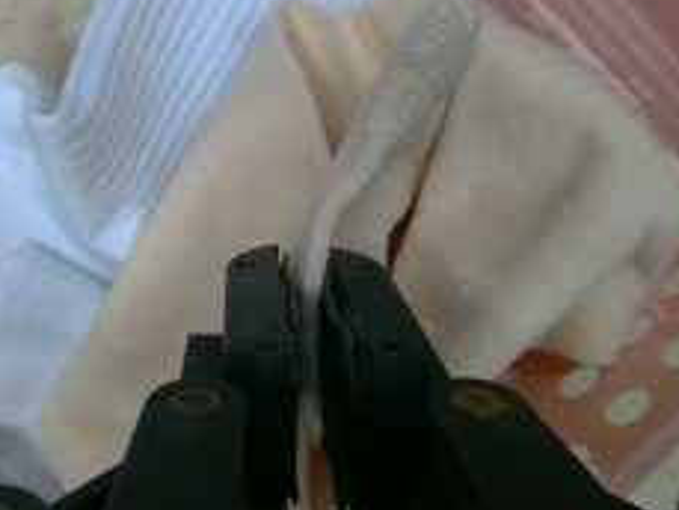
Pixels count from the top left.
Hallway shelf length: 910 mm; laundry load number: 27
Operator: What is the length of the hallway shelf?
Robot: 910 mm
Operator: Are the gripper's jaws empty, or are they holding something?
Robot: The jaws are closed on a piece of pale fabric.
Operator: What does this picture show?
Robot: A black gripper is holding a piece of pale fabric above a pile of white and cream sock-like garments, with a pink polka-dot surface beside them.
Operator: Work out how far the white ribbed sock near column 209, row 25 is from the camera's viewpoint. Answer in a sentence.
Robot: The range from the camera to the white ribbed sock near column 209, row 25 is 12.7 cm.
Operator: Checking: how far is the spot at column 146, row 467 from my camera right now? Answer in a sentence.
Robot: The camera is separated from the spot at column 146, row 467 by 5.8 cm.
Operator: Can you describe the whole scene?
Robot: Two black gripper jaws reach in from the bottom of the view and pinch a strip of light fabric. Around them lie soft cream garments, with a white ribbed one on the left. On the right is a pinkish surface with white polka dots.
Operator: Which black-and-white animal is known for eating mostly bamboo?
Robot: The giant panda
